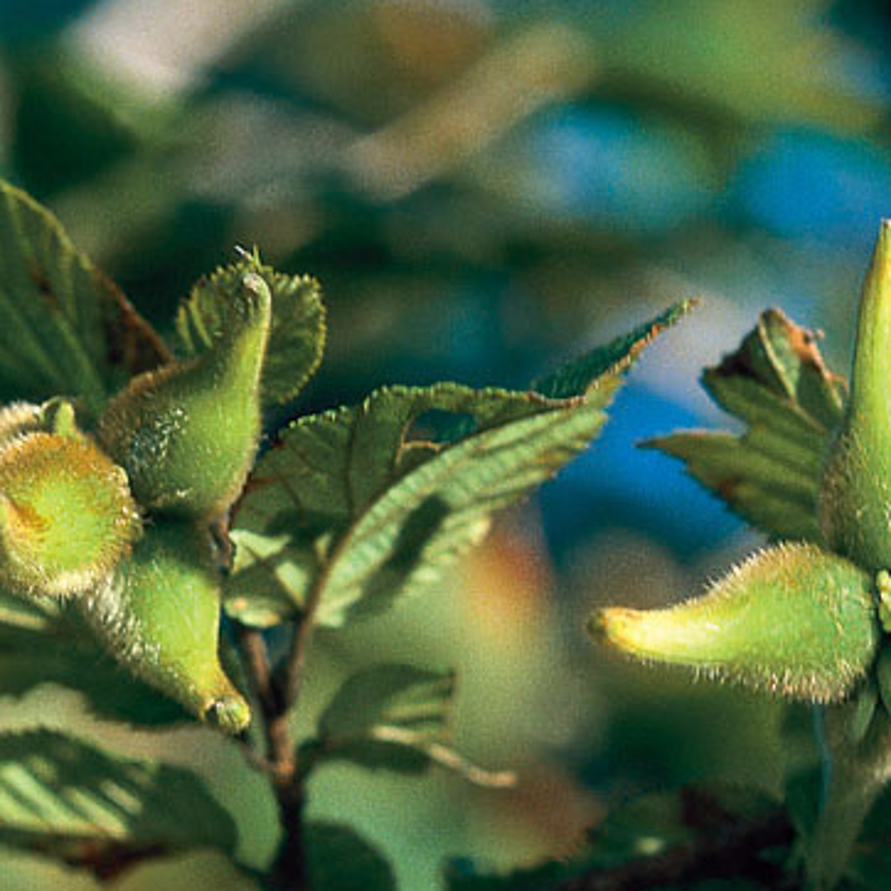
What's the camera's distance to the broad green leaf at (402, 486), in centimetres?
28.3 cm
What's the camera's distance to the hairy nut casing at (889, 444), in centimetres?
25.4 cm
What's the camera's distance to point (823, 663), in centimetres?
25.0 cm
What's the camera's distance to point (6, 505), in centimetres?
24.6 cm
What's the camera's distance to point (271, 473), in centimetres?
27.2 cm
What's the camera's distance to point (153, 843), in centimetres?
33.0 cm
